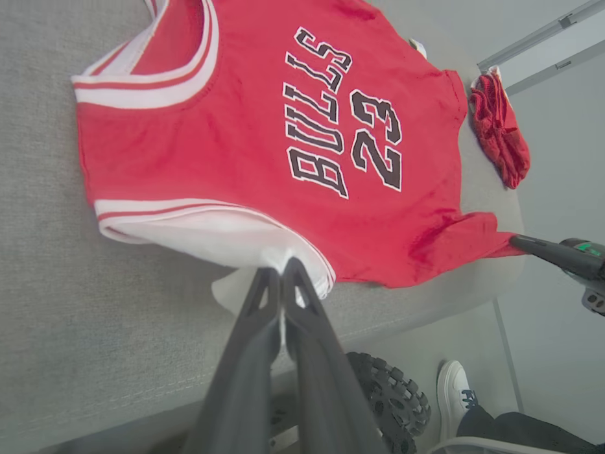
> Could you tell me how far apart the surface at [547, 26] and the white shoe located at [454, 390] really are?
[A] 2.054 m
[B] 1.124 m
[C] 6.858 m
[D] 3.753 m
B
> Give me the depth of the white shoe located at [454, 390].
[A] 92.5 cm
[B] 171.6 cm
A
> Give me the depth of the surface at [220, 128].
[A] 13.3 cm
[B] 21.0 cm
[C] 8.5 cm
B
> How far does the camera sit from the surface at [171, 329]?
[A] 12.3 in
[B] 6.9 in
B
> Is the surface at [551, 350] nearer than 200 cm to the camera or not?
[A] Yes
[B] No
A
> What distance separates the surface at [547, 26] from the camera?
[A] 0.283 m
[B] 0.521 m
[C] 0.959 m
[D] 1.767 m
C
